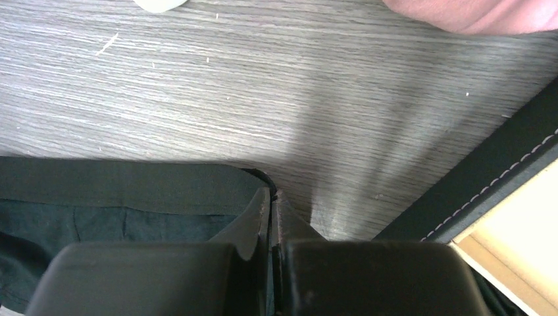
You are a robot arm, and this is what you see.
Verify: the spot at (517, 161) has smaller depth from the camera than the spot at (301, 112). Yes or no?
yes
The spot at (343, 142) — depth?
roughly 171 mm
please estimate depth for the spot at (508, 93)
roughly 142 mm
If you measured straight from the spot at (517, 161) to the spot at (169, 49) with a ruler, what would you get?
roughly 200 mm
